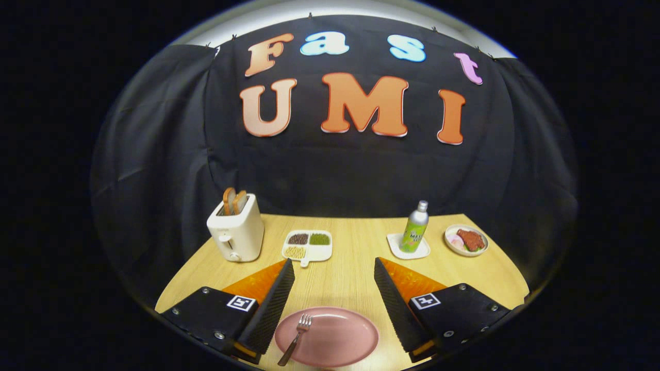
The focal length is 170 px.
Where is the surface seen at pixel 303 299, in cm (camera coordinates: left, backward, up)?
(7.3, -32.5, -29.8)

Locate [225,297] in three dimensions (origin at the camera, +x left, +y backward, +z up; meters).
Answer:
(0.060, -0.060, -0.067)

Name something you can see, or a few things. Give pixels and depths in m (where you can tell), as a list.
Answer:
- round pink plate (335,337)
- wooden worktop (350,273): 0.423 m

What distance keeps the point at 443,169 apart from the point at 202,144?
4.068 ft

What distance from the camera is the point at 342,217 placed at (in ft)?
2.72

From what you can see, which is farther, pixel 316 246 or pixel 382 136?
pixel 382 136

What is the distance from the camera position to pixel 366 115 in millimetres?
600

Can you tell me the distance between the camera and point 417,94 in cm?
53.2

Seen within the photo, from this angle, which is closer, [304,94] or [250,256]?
[250,256]

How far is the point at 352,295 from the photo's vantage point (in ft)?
1.12

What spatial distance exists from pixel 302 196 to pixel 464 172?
83.0 centimetres

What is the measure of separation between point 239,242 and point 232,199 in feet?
0.51

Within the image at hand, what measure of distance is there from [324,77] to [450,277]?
36.74 inches

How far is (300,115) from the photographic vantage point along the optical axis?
632 mm

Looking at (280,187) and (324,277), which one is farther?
(280,187)

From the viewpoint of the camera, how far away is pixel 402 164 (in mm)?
683

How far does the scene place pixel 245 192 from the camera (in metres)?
0.50

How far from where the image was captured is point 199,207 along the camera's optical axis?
710mm
